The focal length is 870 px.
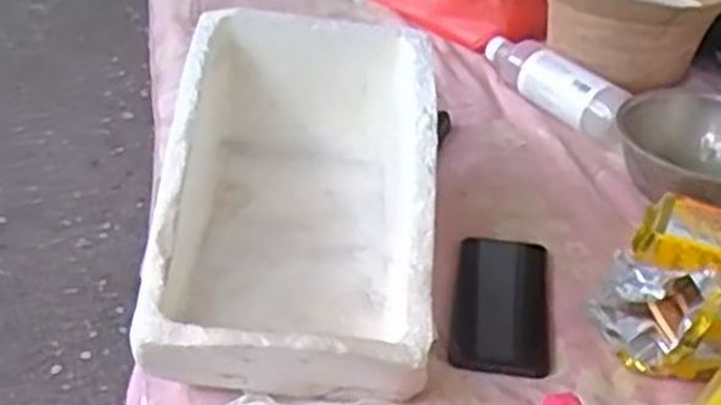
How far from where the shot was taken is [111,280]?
1360 mm

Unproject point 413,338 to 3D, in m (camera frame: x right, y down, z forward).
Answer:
(0.038, 0.098, 0.622)

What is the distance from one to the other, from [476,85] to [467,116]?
0.081 metres

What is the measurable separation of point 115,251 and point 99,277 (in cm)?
6.5

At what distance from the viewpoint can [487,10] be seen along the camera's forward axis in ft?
3.813

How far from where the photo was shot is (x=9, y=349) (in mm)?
1211

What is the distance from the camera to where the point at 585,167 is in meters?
0.926

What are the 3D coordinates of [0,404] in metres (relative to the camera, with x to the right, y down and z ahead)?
(-0.481, 0.271, 1.125)

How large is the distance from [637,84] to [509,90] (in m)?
0.145

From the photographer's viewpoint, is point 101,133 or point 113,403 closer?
point 113,403

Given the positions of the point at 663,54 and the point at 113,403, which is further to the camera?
the point at 113,403

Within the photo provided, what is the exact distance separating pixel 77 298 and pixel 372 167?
652 mm

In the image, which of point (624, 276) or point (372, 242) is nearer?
point (624, 276)

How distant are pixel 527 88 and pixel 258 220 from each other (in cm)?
41.5

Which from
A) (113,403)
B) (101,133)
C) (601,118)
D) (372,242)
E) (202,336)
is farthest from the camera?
(101,133)

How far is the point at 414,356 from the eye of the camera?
0.607 meters

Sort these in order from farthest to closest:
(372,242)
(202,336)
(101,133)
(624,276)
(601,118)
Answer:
(101,133) → (601,118) → (372,242) → (624,276) → (202,336)

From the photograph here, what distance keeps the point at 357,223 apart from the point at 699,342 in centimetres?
29.6

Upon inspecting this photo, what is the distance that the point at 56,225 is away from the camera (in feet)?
4.710

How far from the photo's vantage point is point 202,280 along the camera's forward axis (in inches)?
27.37

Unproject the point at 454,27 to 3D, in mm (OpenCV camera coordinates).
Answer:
(125, -234, 1171)

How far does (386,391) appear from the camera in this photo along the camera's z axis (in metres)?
0.616

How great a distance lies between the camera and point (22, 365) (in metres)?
1.180
